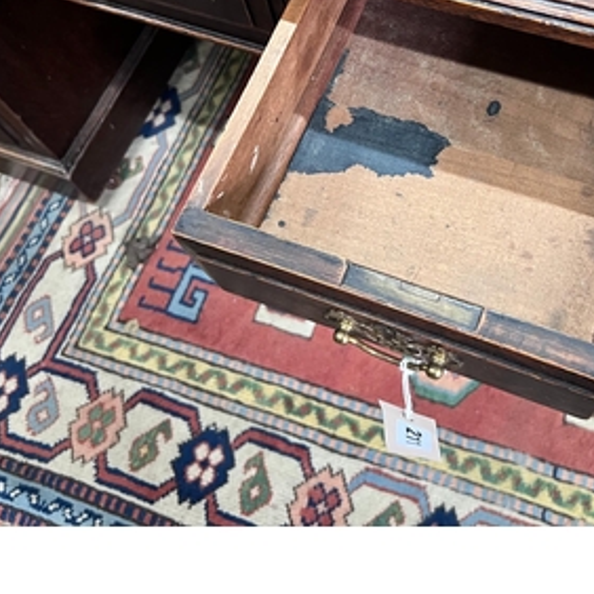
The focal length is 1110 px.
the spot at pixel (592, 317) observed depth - 711 millimetres
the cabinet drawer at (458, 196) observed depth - 753 millimetres
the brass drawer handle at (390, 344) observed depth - 681 millimetres
